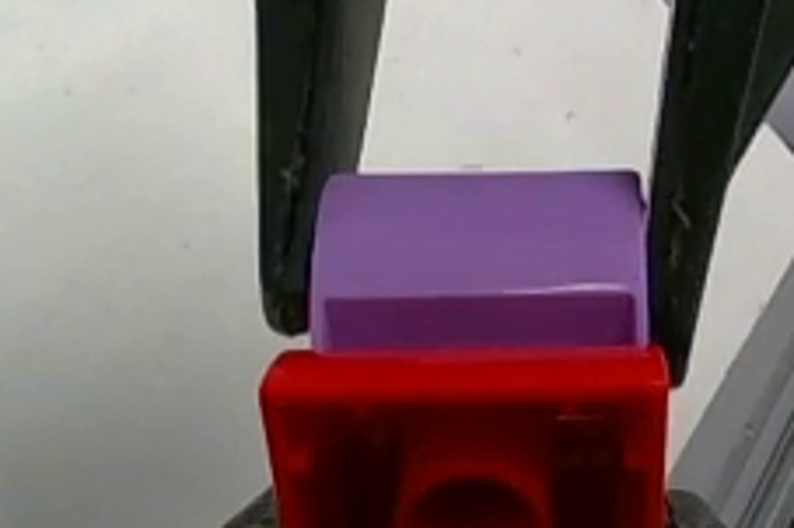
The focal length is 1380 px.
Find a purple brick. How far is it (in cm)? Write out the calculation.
Position in the image: (452, 260)
Endpoints: (311, 264), (640, 257)
Span in the image = √((640 − 311)² + (264 − 257)²) = 329 px
Actual span ≈ 3.1 cm
Depth = focal length × actual span ÷ span in the image = 1380 × 3.1 ÷ 329 = 13.0 cm
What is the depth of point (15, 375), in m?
0.38
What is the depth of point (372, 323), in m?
0.13
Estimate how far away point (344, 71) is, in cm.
13.7
